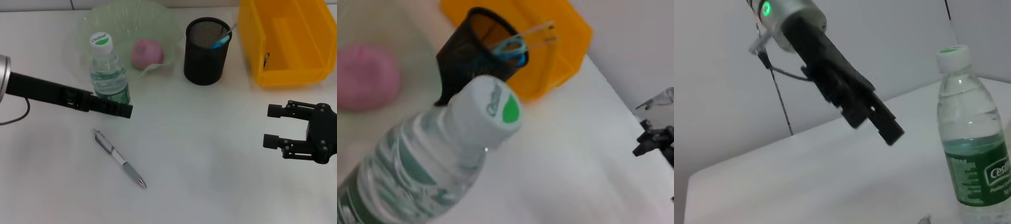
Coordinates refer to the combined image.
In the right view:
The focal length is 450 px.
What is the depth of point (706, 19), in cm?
84.5
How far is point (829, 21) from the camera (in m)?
0.918
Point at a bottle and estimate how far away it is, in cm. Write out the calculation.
Pixel: (976, 168)
Opposite edges: (943, 145), (1002, 131)
Span in pixels = √((1002 - 943)² + (145 - 131)²) = 61 px
Actual span ≈ 5.9 cm
Distance = focal length · actual span / span in pixels = 450 · 5.9 / 61 = 43.5 cm
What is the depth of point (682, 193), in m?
0.859
